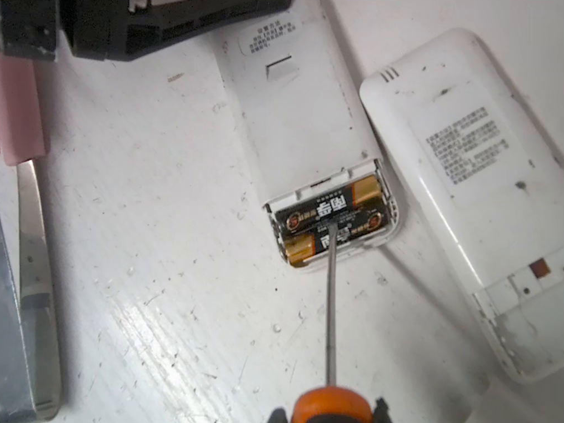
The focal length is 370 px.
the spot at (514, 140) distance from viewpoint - 0.132 m
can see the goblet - false
